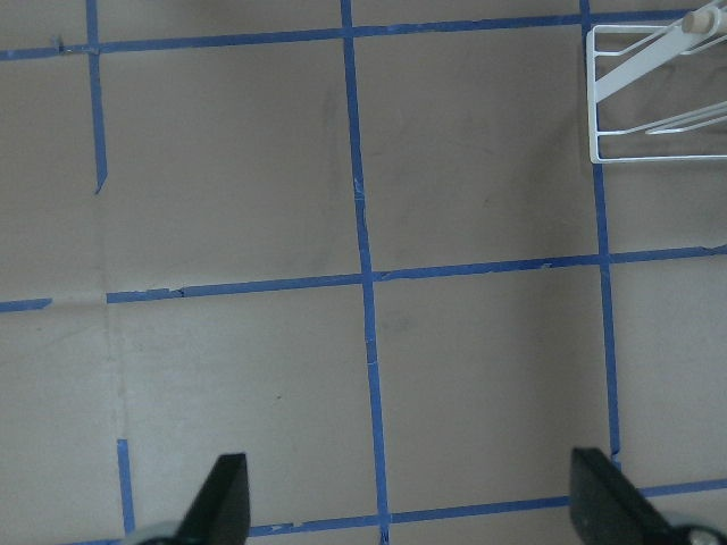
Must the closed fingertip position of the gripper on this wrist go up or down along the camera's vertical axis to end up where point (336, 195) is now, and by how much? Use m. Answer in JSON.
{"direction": "up", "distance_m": 0.132}

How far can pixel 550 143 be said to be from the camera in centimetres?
52.2

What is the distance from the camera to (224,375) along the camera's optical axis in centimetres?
51.3

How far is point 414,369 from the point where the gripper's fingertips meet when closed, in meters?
0.365

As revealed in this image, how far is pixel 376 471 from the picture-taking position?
0.522 metres

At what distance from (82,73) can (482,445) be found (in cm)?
53.0

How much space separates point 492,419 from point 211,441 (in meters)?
0.277

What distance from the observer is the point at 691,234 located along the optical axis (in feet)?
1.742

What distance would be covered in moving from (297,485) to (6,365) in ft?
0.992

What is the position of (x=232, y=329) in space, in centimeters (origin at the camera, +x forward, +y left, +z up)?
(51.3, 13.0, -5.6)

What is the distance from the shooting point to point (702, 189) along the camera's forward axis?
53.0cm

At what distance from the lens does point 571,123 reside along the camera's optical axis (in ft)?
1.715

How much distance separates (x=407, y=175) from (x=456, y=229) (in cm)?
7.2

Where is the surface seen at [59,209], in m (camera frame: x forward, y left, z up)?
(0.502, 0.292, 0.060)

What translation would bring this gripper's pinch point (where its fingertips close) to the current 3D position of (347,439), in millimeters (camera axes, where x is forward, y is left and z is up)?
(360, 30, -107)

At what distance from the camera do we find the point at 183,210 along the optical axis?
50.8 cm

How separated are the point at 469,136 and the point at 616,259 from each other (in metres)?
0.191

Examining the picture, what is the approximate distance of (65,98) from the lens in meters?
0.500

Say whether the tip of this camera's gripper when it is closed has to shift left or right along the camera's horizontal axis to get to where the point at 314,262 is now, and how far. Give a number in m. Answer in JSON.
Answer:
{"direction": "left", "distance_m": 0.062}

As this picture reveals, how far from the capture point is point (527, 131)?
0.521 meters

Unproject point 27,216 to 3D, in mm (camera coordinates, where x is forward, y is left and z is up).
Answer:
(501, 322, 54)

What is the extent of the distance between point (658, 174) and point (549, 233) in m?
0.126
